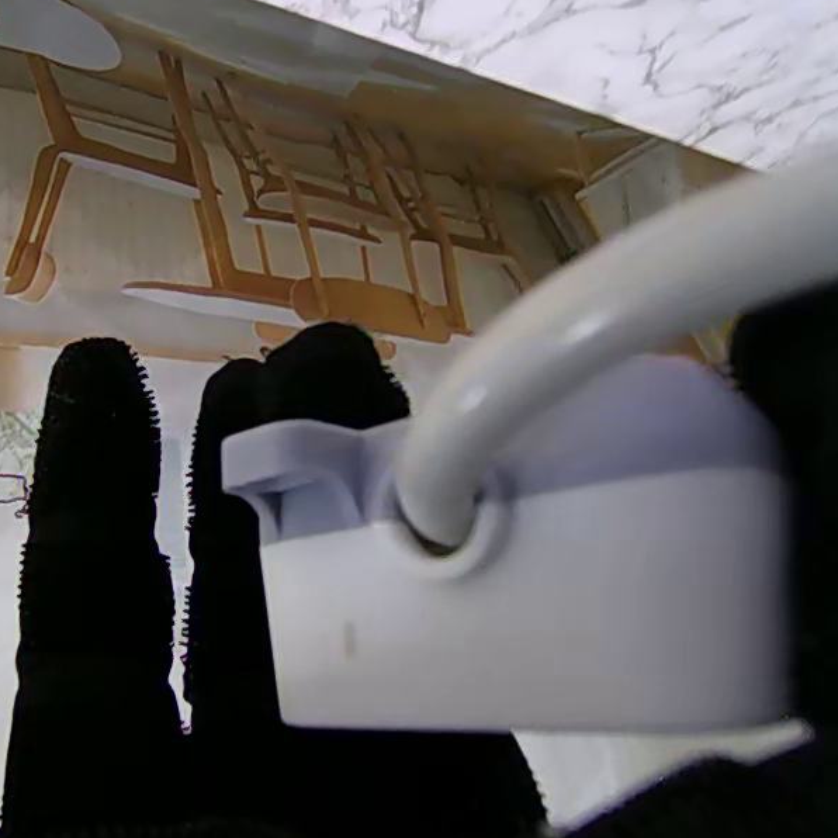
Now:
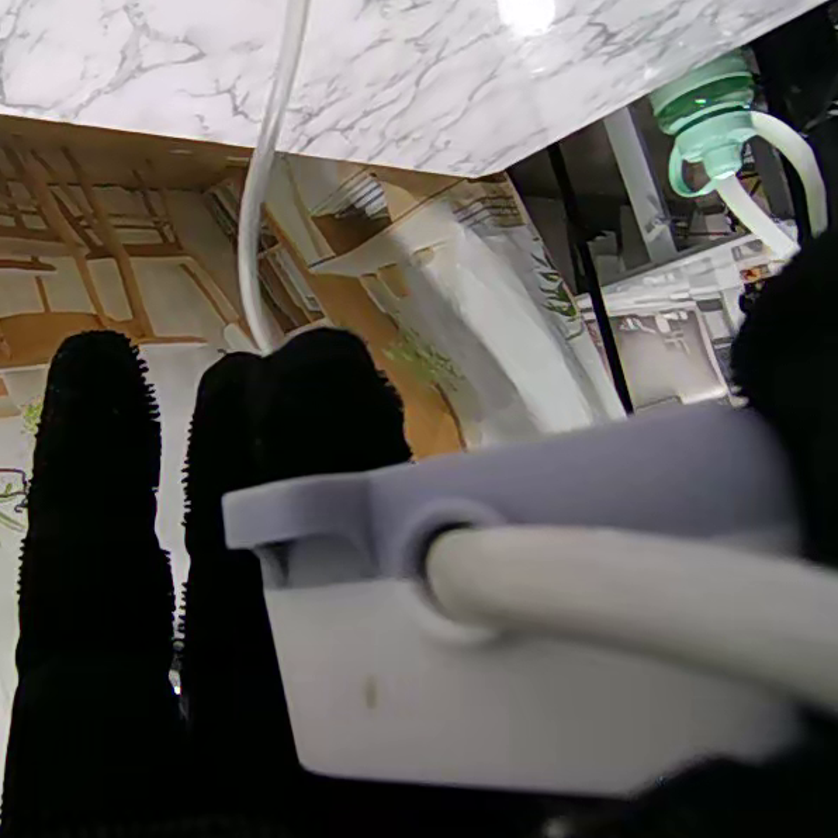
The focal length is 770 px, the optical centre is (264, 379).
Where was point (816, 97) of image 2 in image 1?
out of view
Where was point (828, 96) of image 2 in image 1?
out of view
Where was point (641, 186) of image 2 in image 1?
out of view
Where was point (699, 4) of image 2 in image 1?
out of view
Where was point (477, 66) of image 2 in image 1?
out of view
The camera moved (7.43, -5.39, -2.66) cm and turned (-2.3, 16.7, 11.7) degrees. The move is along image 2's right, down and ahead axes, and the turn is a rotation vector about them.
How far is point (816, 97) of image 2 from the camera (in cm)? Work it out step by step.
In image 1: out of view, so can't triangulate
Depth ≈ 79.4 cm
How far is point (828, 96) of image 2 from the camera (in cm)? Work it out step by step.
In image 1: out of view, so can't triangulate
Depth ≈ 78.3 cm
